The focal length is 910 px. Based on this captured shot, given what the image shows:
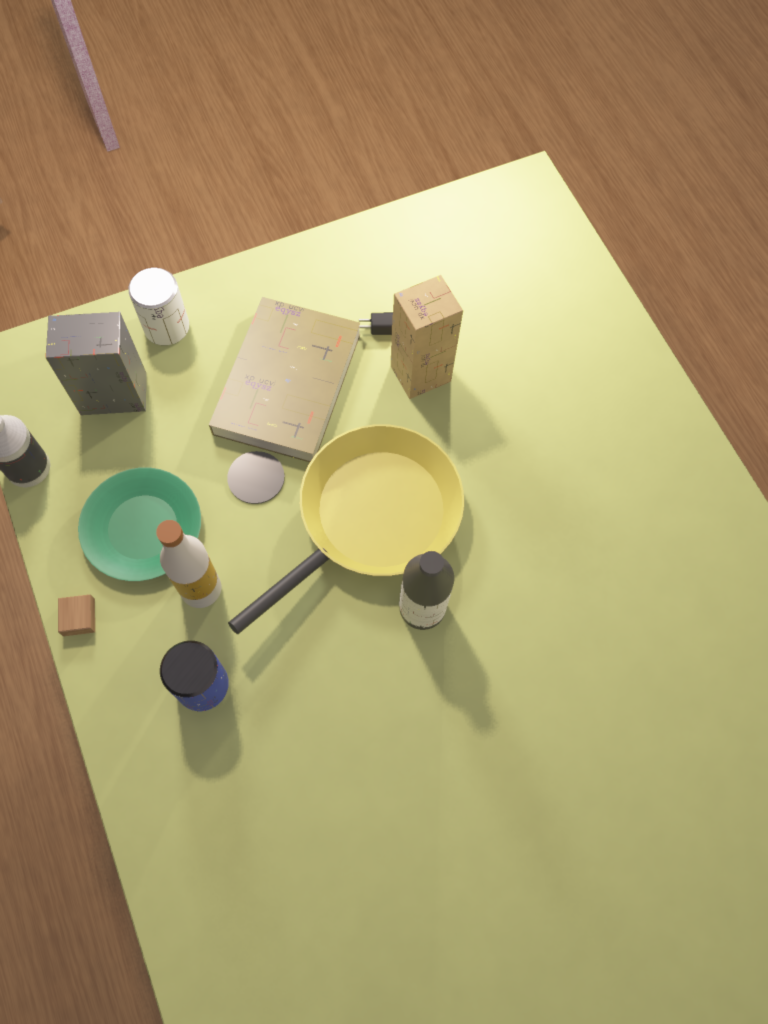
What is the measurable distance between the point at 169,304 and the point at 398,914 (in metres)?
0.922

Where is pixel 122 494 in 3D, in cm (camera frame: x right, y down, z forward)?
(-39.1, -2.6, 136.1)

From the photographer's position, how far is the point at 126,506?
135.9cm

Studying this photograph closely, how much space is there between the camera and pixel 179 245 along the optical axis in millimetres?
2484

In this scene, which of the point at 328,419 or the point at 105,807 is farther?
the point at 328,419

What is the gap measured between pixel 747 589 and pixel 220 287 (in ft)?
3.139

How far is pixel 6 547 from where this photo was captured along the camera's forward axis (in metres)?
2.149

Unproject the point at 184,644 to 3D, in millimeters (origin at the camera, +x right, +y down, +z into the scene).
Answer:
(-257, 171, 1174)

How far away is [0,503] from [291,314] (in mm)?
1108

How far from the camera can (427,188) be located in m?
2.574

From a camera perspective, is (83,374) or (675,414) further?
(675,414)

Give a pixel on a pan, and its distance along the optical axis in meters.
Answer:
(371, 507), 1.366 meters

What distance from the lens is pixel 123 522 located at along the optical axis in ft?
4.426

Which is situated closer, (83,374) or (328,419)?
(83,374)

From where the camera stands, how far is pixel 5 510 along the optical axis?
85.97 inches

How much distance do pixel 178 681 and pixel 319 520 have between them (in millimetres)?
327

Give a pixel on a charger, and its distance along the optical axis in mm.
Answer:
(379, 323), 1460 mm

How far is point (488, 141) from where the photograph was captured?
2.642 meters

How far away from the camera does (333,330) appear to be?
1.445 metres
